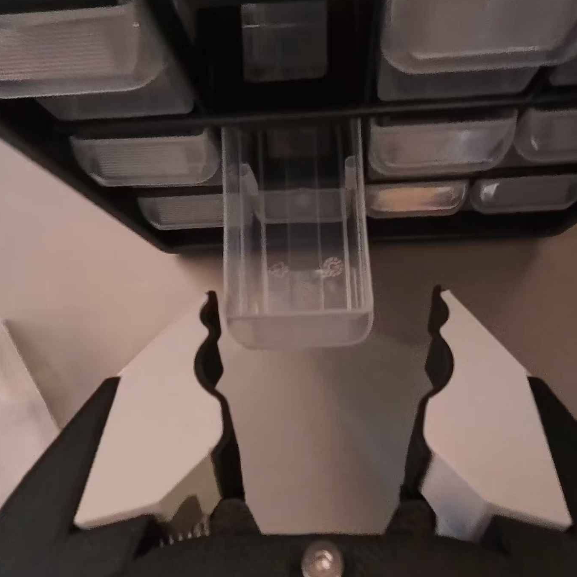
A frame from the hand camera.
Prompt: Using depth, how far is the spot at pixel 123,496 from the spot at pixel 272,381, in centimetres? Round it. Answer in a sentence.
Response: The Euclidean distance from the spot at pixel 123,496 to the spot at pixel 272,381 measures 16 centimetres.

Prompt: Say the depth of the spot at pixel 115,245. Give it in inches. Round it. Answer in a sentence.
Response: The camera sees the spot at pixel 115,245 at a depth of 10 inches.

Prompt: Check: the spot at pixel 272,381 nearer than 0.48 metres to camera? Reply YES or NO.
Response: YES.

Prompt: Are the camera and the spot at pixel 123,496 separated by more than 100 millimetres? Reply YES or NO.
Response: NO.

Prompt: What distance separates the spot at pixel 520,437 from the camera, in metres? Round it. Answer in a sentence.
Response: The z-distance from the camera to the spot at pixel 520,437 is 0.06 metres.

